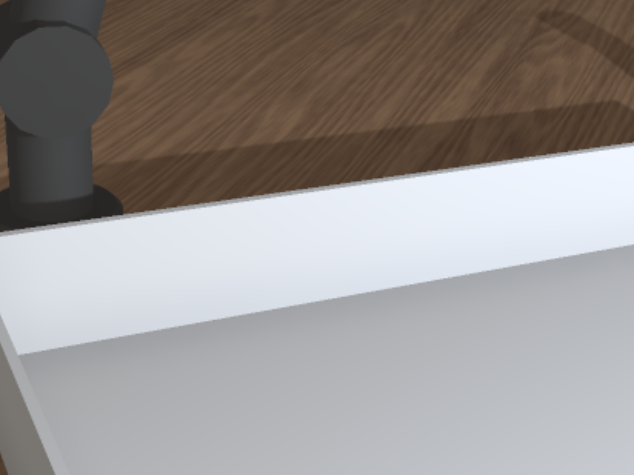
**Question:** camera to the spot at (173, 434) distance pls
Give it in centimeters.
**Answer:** From the lens, the spot at (173, 434) is about 57.2 cm away.

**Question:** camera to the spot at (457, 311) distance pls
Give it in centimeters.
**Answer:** From the lens, the spot at (457, 311) is about 69.8 cm away.

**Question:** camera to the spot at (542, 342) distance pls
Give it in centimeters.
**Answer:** From the lens, the spot at (542, 342) is about 67.2 cm away.

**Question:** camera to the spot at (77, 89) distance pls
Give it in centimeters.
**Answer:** From the lens, the spot at (77, 89) is about 65.9 cm away.

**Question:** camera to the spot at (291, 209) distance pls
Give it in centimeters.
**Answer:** From the lens, the spot at (291, 209) is about 66.3 cm away.

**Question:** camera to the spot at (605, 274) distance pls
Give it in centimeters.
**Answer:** From the lens, the spot at (605, 274) is about 75.1 cm away.

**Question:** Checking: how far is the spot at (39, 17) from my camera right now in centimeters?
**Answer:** In camera coordinates, the spot at (39, 17) has a depth of 64.8 cm.

